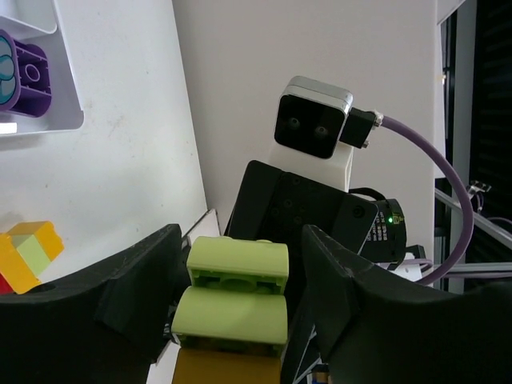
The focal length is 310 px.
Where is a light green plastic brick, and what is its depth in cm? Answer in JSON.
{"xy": [226, 315], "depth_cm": 9.4}
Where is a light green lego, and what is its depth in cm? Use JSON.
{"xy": [225, 263], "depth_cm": 10.0}
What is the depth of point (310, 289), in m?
0.136
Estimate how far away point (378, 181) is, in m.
0.743
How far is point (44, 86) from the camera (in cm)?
26.4
